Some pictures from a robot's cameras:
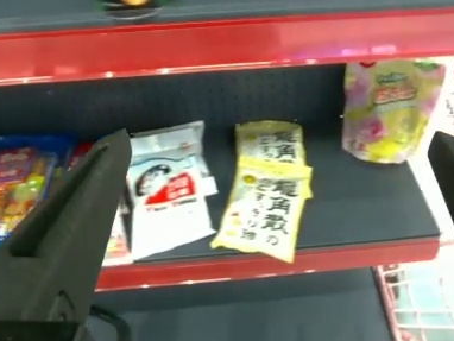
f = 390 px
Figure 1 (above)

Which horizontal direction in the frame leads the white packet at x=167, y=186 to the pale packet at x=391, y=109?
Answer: Right
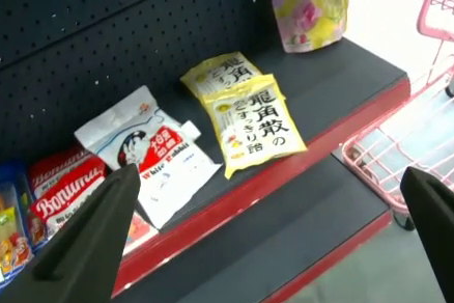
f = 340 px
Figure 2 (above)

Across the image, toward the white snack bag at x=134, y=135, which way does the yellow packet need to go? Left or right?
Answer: Left
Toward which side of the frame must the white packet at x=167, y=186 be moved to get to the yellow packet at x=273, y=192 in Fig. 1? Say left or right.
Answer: Right
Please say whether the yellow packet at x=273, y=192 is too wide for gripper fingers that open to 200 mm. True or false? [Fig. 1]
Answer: False
